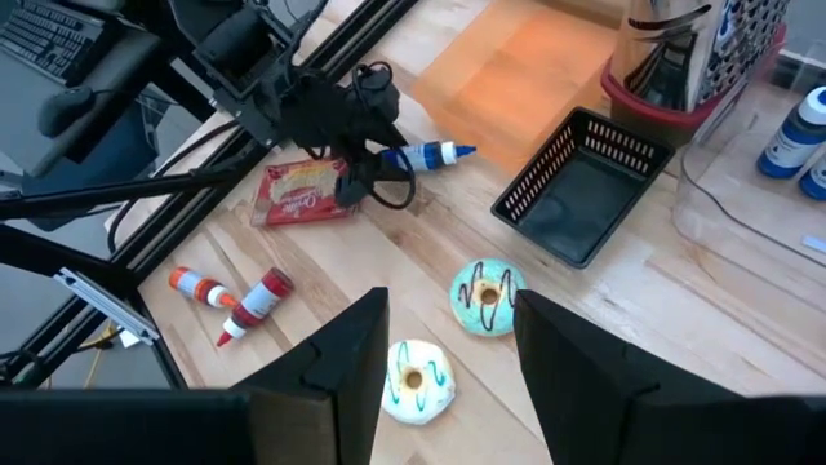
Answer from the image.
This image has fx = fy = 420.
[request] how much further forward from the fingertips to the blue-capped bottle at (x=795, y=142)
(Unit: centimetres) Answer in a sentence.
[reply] The forward offset of the blue-capped bottle at (x=795, y=142) from the gripper's fingertips along the gripper's axis is 27.2 cm.
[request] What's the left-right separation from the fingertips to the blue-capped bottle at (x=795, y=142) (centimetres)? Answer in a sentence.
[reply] The off-center distance of the blue-capped bottle at (x=795, y=142) from the gripper centerline is 32.1 cm to the right.
